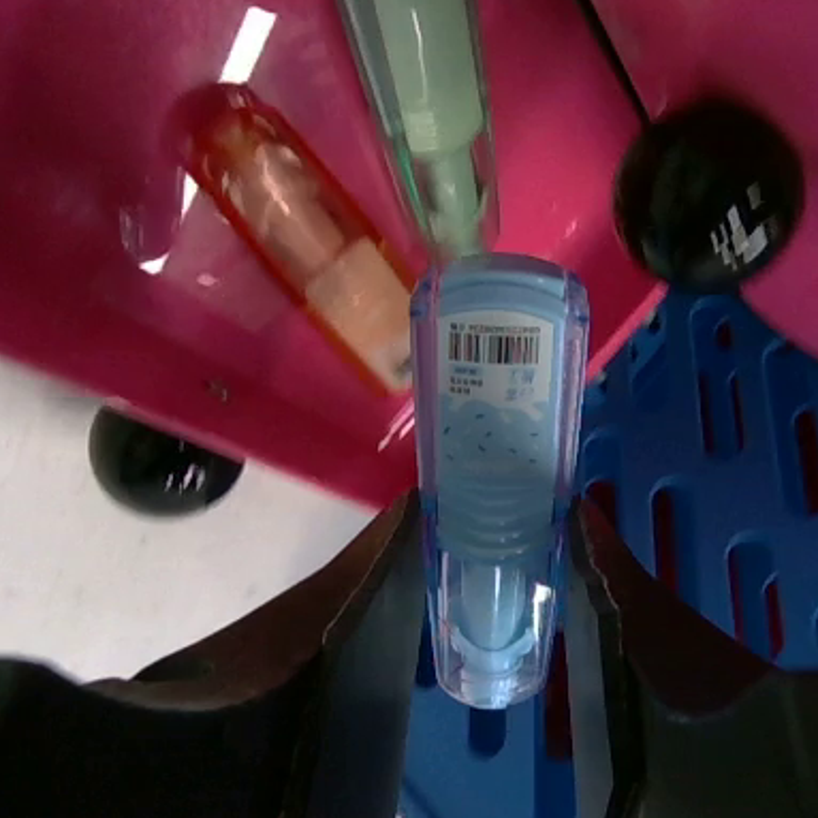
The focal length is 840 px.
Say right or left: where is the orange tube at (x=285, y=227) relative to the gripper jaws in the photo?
left
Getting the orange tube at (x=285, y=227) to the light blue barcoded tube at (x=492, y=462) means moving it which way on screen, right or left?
right
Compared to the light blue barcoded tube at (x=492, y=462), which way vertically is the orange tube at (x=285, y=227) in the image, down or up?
up
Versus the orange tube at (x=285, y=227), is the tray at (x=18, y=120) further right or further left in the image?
left
